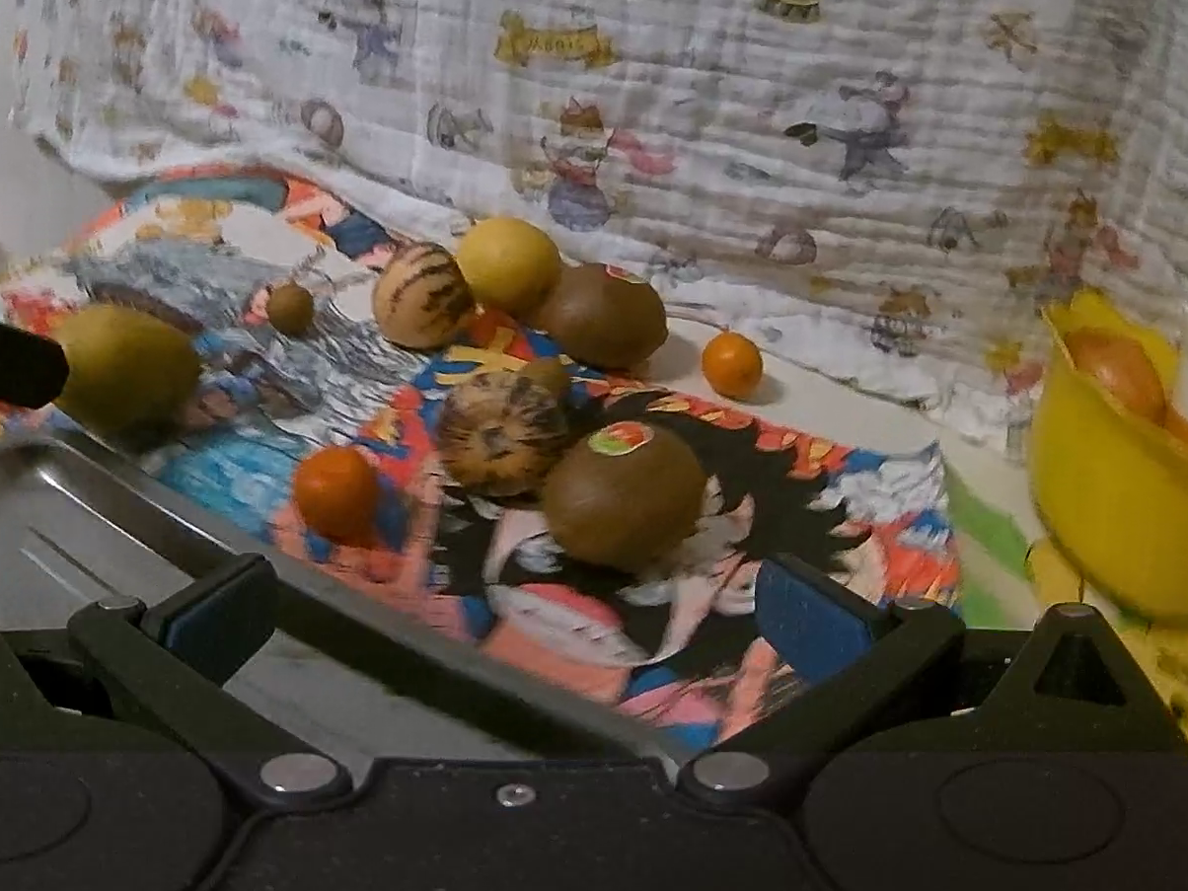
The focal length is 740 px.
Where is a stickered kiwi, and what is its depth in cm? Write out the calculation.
Position in the image: (623, 497)
Edges: (578, 562), (674, 433)
Span in the image = sqrt((674 - 578)^2 + (562 - 433)^2) = 161 px
True span ≈ 6.0 cm
Depth = focal length * true span / span in the image = 740 * 6.0 / 161 = 27.6 cm
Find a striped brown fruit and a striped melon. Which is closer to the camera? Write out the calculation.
Striped brown fruit: at (504, 432), depth ≈ 28.1 cm
Striped melon: at (425, 294), depth ≈ 35.8 cm
Comparison: 28.1 < 35.8
Closer to the camera: striped brown fruit
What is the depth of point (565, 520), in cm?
26.5
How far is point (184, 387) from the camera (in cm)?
29.5
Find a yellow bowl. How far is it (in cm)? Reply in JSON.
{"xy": [1131, 492], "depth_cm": 24.7}
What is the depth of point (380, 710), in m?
0.209
